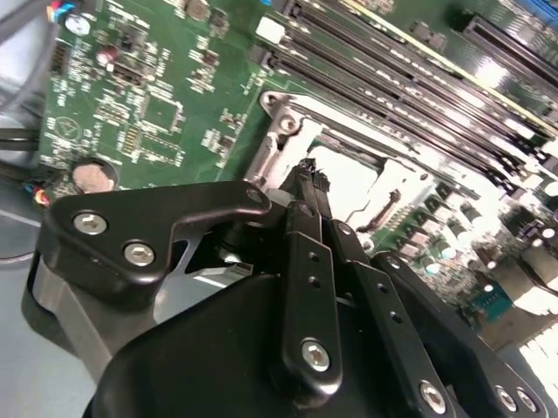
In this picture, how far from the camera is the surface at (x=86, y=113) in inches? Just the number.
6.6
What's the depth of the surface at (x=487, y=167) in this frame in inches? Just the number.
7.3
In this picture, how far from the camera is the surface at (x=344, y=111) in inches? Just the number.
6.6
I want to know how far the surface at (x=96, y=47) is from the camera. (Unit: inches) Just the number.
5.9
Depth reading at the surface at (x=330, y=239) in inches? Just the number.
4.7
